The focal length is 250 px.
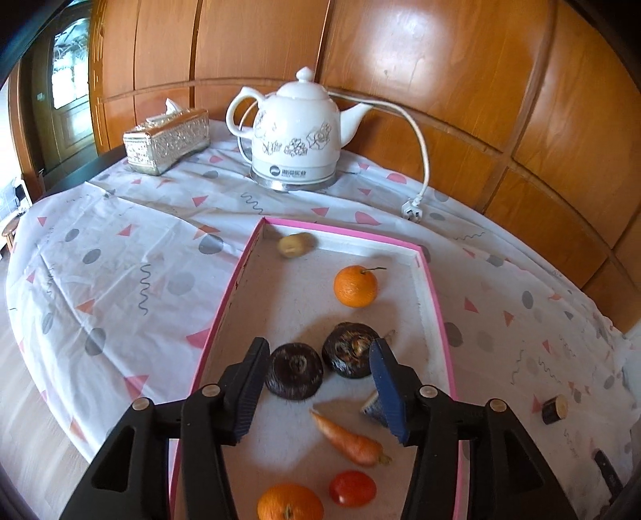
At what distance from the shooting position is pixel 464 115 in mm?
298

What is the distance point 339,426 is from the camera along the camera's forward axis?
0.487 ft

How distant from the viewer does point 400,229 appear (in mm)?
308

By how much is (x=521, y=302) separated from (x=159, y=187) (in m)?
0.63

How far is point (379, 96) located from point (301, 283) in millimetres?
371

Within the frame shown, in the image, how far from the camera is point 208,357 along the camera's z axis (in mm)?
156

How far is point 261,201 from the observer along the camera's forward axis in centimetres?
32.7

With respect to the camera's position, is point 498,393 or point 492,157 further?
point 492,157

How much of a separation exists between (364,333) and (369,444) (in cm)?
8.4

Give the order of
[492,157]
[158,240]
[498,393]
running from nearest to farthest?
[498,393] < [158,240] < [492,157]

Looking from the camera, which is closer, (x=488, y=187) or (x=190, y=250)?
(x=190, y=250)

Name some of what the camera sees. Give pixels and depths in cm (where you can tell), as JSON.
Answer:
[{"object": "small yellowish fruit", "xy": [295, 245], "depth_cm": 25.7}, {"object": "pink-rimmed tray", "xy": [427, 282], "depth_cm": 23.7}, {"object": "silver tissue box", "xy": [166, 138], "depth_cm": 34.4}, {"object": "carrot", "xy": [347, 438], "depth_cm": 13.9}, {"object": "red tomato", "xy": [353, 489]}, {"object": "white teapot", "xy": [299, 132], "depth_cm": 30.0}]

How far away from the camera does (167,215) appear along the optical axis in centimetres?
28.1

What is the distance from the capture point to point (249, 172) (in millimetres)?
392

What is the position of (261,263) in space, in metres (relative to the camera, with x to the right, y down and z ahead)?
(-0.058, -0.015, 0.249)

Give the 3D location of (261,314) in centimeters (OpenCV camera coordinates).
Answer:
(-5.0, 3.2, 21.0)

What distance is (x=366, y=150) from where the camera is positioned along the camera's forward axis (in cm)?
42.7

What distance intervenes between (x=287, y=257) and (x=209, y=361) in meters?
0.14
